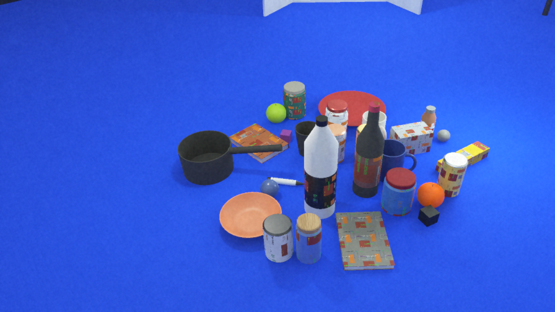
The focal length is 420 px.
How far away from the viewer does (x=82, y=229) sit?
118.6 cm

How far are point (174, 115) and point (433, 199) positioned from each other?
101.1 centimetres

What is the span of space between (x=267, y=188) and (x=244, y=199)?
0.075 m

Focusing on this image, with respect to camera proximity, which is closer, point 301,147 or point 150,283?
point 150,283

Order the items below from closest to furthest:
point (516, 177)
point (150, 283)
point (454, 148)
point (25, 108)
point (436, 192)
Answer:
point (150, 283)
point (436, 192)
point (516, 177)
point (454, 148)
point (25, 108)

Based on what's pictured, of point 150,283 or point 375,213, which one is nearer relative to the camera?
point 150,283

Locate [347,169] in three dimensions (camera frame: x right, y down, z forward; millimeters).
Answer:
(225, 43, 1339)

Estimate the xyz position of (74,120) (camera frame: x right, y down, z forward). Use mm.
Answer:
(-807, -141, 1647)

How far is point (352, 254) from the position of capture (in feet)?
3.464

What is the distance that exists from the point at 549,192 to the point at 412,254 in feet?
1.628

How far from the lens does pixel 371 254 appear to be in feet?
3.454

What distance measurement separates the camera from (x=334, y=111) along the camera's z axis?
1.364 meters

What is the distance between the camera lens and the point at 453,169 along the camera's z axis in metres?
1.151

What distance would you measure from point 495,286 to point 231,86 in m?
1.253

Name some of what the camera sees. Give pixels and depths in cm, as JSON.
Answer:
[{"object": "bottle", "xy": [320, 169], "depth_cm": 106.3}, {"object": "jar", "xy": [308, 238], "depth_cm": 98.8}, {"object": "box", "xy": [413, 137], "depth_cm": 133.3}]

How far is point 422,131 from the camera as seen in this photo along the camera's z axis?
134.7 cm

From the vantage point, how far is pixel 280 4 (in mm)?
2534

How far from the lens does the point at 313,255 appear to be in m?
1.030
